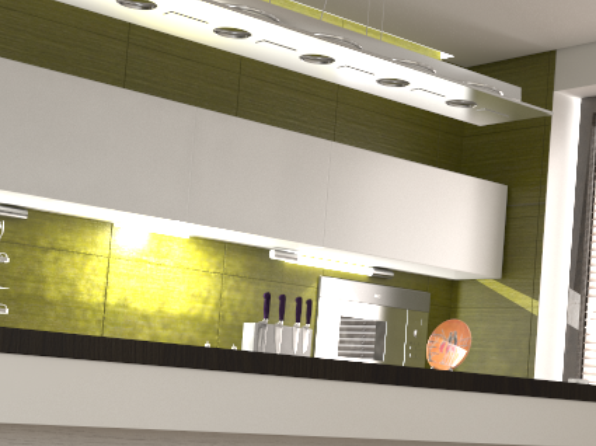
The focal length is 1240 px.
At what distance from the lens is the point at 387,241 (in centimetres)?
524

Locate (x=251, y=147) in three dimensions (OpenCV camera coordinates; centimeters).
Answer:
(-17, -28, 484)

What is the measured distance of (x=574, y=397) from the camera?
3.68m

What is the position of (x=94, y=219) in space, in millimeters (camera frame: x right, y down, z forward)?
(-757, -9, 4780)

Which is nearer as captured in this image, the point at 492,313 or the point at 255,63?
the point at 255,63

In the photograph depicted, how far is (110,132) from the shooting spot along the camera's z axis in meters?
4.47

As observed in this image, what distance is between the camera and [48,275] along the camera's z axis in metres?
4.66

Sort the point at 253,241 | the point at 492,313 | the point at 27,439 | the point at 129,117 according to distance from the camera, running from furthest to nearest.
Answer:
the point at 492,313 > the point at 253,241 > the point at 129,117 > the point at 27,439

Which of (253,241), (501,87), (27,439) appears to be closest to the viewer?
(27,439)

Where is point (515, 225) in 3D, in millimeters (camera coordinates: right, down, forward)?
(996, 7, 5663)

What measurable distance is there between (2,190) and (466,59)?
8.36 feet

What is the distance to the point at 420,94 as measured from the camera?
3.87 metres

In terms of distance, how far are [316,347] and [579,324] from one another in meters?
1.19

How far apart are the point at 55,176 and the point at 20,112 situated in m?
0.23

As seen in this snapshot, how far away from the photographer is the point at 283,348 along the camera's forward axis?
511cm

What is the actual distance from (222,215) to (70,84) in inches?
29.2

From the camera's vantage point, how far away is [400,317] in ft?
18.7

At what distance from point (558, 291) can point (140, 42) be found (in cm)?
213

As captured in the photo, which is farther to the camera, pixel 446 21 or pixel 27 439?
pixel 446 21

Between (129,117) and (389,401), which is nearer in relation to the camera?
(389,401)

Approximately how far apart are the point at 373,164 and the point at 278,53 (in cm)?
170

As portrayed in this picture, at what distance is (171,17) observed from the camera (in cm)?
331

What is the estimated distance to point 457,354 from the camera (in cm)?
402
